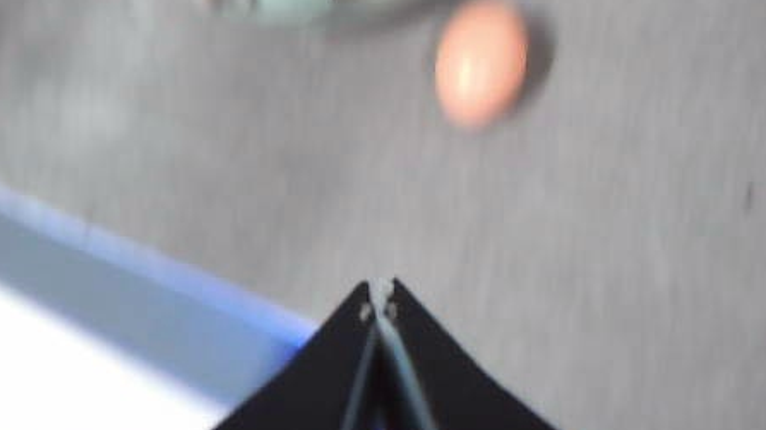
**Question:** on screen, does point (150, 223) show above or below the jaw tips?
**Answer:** above

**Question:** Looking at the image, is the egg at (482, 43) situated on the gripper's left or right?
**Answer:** right

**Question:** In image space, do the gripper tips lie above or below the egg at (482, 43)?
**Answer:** below

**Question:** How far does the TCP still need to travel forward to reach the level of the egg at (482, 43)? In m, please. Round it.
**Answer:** 0.24

